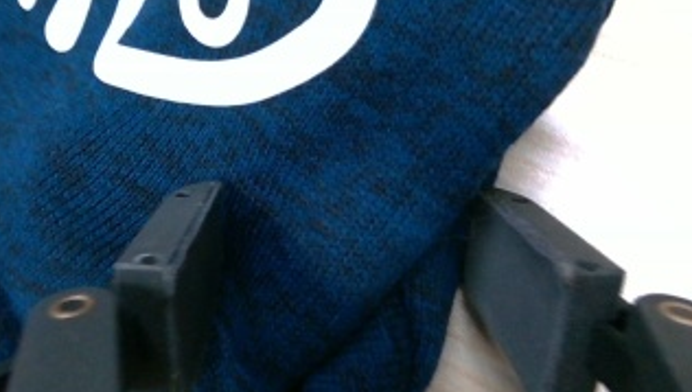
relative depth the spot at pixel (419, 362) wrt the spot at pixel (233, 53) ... -2.3 centimeters.
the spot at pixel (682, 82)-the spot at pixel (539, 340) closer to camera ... The spot at pixel (539, 340).
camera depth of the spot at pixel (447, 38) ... 8.4 centimeters.
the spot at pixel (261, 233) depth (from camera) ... 8.9 centimeters.
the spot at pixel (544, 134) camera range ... 12.1 centimeters.
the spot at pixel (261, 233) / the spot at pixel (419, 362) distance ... 3.7 centimeters.
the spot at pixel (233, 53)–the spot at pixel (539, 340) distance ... 8.8 centimeters.
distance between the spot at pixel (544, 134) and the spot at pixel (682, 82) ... 3.2 centimeters.
